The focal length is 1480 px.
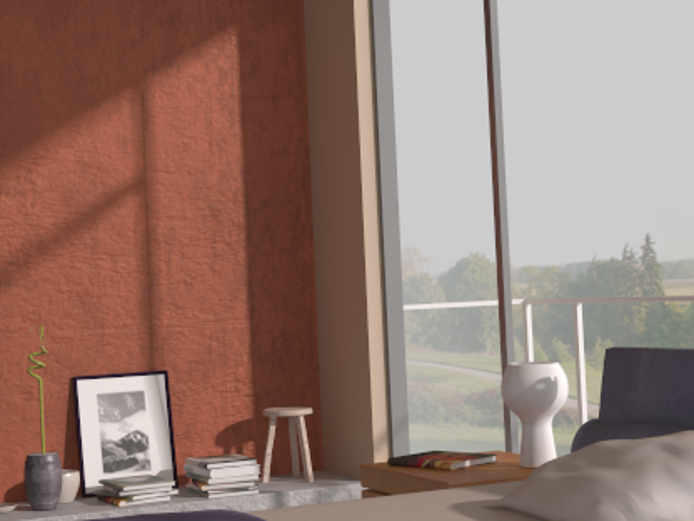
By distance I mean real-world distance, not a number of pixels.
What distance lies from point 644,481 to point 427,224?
20.6m

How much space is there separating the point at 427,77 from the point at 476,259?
3076 mm

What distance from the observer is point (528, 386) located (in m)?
4.82

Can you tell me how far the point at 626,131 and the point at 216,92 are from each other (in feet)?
55.4

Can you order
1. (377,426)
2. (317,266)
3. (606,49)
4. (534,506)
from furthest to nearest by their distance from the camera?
(606,49) → (317,266) → (377,426) → (534,506)

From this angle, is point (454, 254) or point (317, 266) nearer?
point (317, 266)

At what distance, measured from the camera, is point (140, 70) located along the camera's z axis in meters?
7.11

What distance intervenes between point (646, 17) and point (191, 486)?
18.0m

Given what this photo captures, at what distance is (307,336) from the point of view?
744cm

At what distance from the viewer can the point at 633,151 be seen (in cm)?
2330

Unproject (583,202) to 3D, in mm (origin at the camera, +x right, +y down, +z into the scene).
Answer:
(3752, -919, 23497)

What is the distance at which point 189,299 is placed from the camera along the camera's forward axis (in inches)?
283

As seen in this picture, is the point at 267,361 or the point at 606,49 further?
the point at 606,49

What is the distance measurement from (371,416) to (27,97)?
2.19m

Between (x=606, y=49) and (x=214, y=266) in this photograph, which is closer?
(x=214, y=266)

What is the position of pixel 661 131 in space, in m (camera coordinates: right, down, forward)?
(4.94, -2.04, 23.20)

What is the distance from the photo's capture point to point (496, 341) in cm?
2383

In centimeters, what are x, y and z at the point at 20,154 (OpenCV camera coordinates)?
(-151, -49, 685)

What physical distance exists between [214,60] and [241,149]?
0.46 m

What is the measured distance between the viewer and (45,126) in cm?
690

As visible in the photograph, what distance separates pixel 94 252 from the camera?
698cm

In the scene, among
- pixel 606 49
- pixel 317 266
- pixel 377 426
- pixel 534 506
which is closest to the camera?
pixel 534 506

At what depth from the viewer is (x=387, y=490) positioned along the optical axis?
5001 mm
